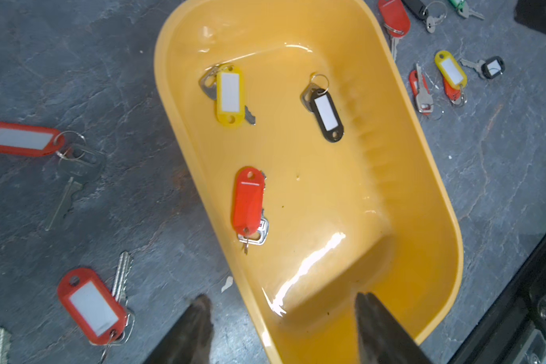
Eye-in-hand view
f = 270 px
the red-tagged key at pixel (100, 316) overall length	5.0 cm
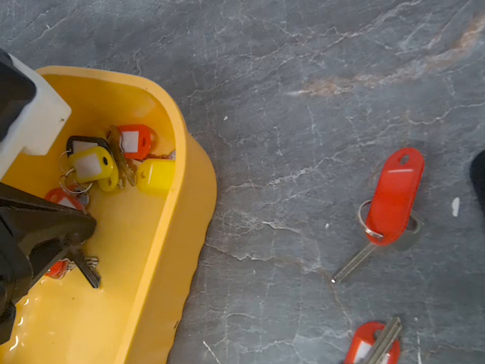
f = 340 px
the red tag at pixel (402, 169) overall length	4.9 cm
